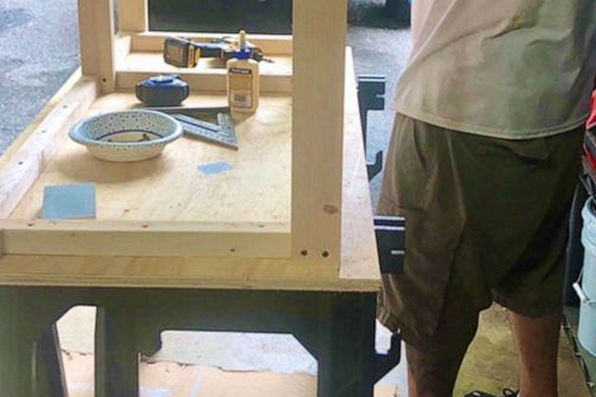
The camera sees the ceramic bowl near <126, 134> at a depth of 2.61 m.
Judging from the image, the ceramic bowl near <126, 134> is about 0.20 m long.
